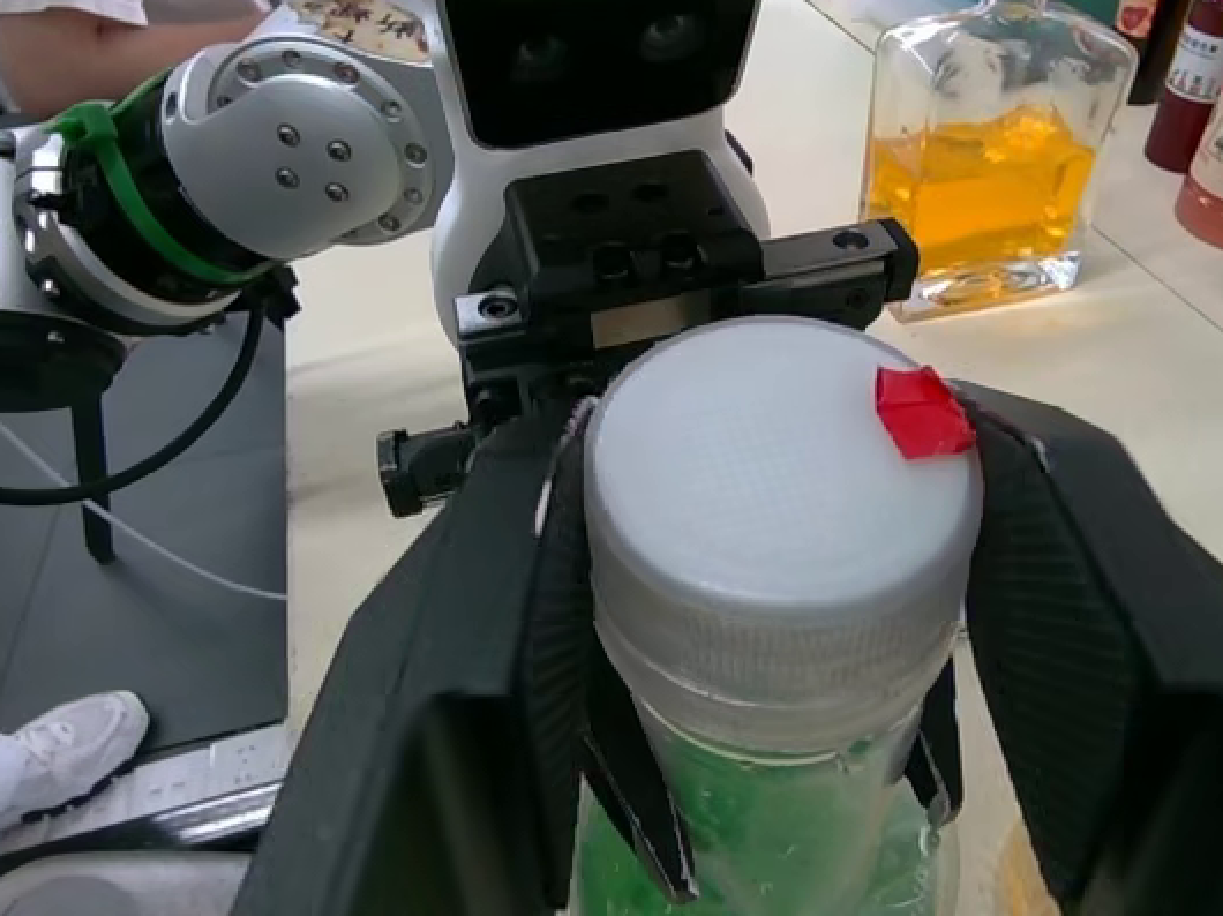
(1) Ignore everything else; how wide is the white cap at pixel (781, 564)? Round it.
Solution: around 3 centimeters
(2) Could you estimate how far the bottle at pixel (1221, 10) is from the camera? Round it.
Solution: around 45 centimeters
